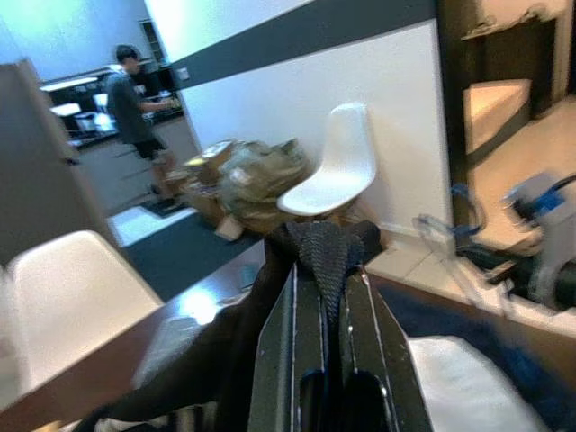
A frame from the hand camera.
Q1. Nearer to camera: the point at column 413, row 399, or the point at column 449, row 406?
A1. point at column 413, row 399

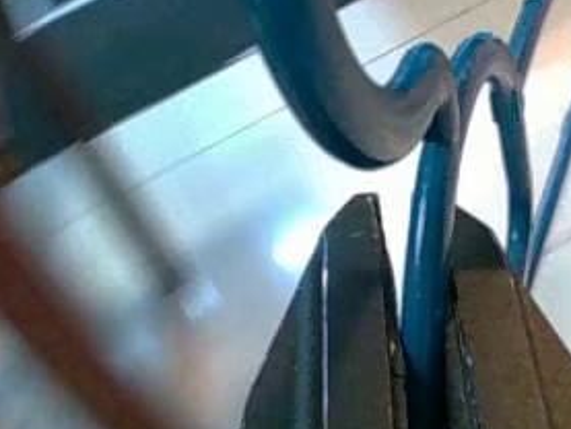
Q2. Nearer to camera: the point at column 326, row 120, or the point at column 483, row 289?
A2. point at column 326, row 120

